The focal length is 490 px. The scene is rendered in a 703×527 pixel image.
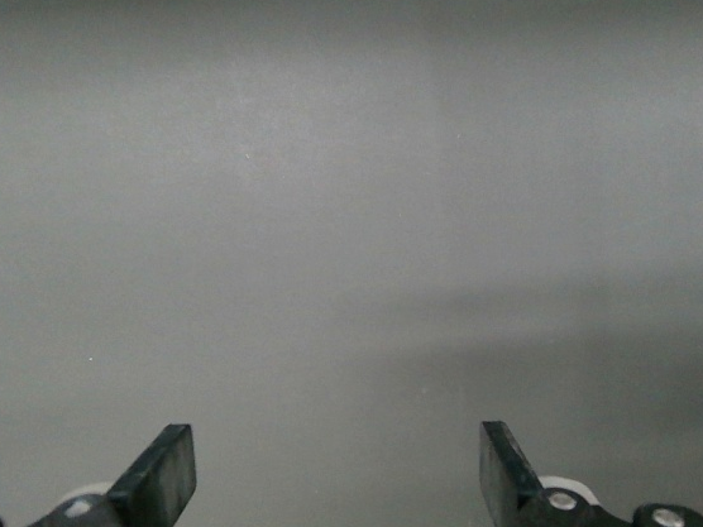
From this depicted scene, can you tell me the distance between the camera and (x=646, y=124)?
0.515 m

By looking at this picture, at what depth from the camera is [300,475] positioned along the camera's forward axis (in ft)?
1.919

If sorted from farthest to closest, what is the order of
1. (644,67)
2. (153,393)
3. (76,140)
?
1. (153,393)
2. (76,140)
3. (644,67)

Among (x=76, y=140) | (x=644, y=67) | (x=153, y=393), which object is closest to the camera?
(x=644, y=67)

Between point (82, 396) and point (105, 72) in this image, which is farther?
point (82, 396)

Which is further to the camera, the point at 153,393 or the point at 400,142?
the point at 153,393

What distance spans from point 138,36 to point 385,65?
26.2 centimetres

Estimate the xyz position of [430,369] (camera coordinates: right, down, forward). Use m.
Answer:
(0.091, 0.122, 0.561)

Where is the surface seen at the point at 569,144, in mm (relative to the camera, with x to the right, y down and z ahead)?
(236, -129, 521)

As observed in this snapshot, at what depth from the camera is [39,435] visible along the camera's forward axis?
1.937ft

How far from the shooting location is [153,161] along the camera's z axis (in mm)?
541

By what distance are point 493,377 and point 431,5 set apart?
412 millimetres

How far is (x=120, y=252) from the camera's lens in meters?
0.557

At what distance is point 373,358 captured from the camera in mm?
562

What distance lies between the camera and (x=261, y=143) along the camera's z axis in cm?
53.4

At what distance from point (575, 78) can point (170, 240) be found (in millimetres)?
474

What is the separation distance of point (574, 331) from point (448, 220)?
19.5 centimetres

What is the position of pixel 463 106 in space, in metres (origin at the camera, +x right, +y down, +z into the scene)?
(0.120, -0.168, 0.521)

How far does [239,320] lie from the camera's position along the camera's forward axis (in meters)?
0.562

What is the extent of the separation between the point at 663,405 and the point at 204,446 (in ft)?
1.787

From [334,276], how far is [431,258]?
4.34 inches

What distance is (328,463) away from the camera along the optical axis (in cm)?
58.1

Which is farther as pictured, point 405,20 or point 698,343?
point 698,343
